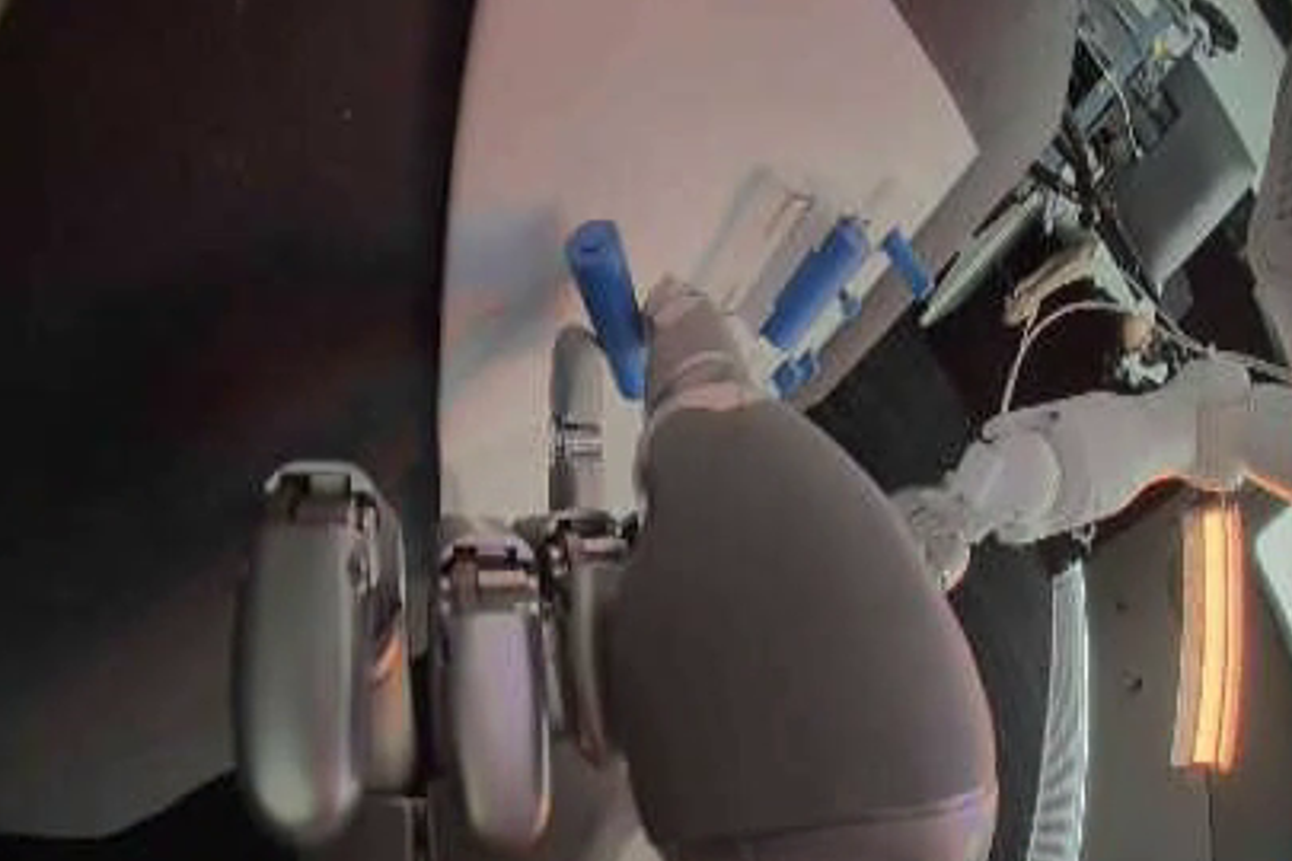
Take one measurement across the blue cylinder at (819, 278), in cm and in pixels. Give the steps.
Real size ≈ 6.1 cm
Edges: (768, 340), (860, 230)
Size in pixels = sqrt((860 - 768)^2 + (340 - 230)^2) = 143 px
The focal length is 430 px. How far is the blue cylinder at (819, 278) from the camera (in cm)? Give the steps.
Distance from the camera = focal length * real size / size in pixels = 430 * 6.1 / 143 = 18.3 cm
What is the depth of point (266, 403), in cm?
8.7
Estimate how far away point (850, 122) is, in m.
0.137
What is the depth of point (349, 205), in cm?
7.0
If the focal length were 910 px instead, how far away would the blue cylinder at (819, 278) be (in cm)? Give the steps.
Distance from the camera = focal length * real size / size in pixels = 910 * 6.1 / 143 = 38.8 cm
